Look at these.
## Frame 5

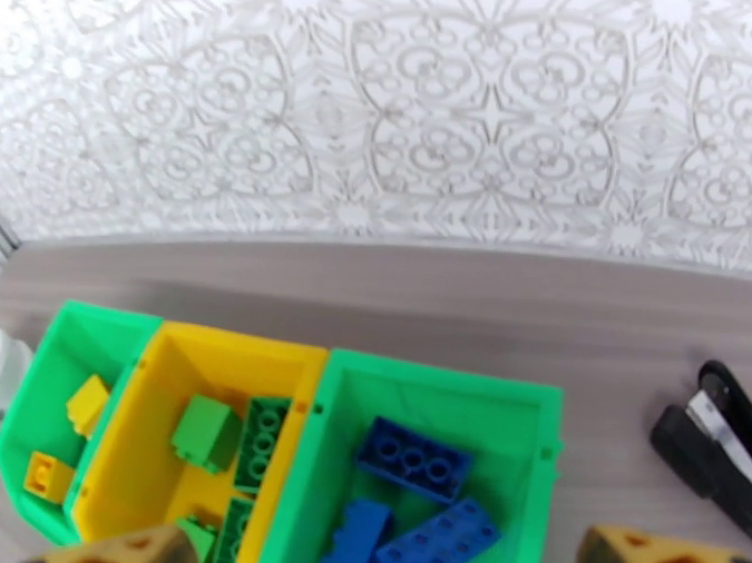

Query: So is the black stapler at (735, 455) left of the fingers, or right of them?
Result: I'd say right.
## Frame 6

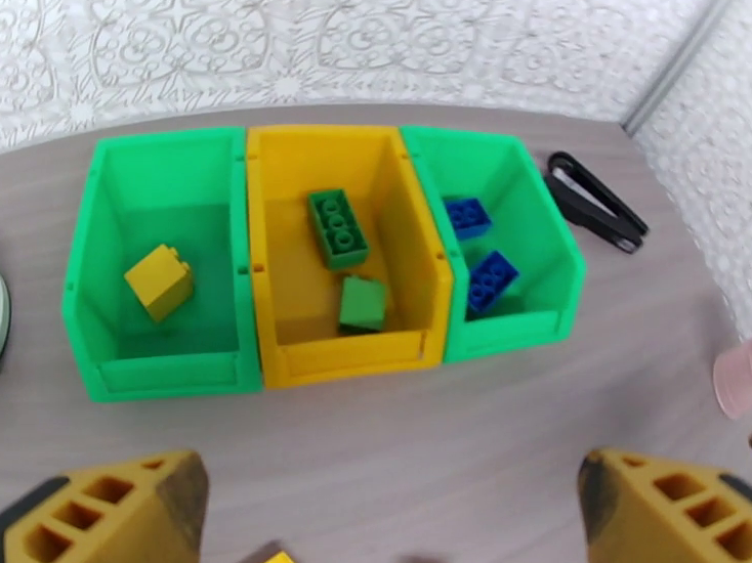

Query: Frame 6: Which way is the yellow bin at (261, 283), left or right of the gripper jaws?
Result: left
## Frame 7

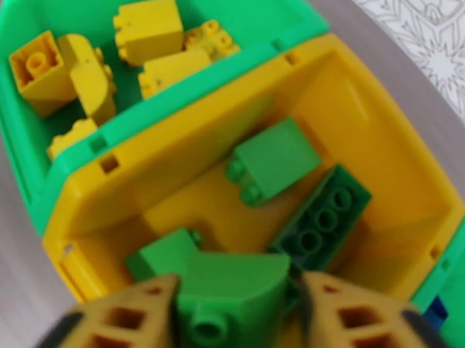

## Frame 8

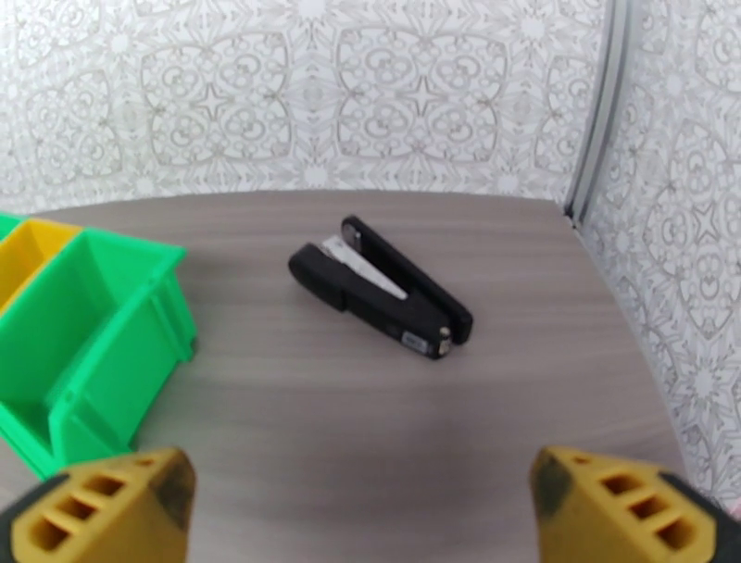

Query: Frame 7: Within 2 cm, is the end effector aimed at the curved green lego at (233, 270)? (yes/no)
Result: yes
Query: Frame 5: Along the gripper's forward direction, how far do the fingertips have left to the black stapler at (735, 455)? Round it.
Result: Approximately 10 cm.
